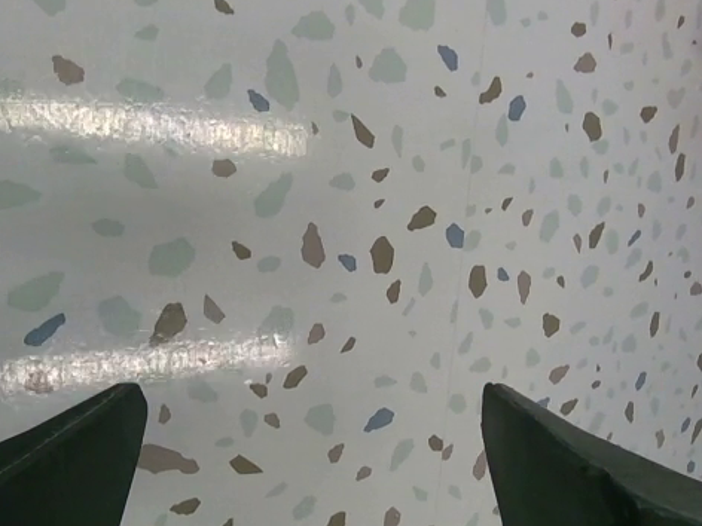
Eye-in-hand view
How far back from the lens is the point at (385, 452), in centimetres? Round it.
Maybe 31 centimetres.

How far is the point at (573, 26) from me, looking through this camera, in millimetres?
347 millimetres or so.

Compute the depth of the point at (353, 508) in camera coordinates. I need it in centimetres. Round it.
Roughly 30 centimetres from the viewpoint.

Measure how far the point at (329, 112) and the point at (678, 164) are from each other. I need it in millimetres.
Around 303 millimetres, point to point.

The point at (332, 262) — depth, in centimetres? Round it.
Estimated at 28 centimetres.

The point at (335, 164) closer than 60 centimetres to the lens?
yes

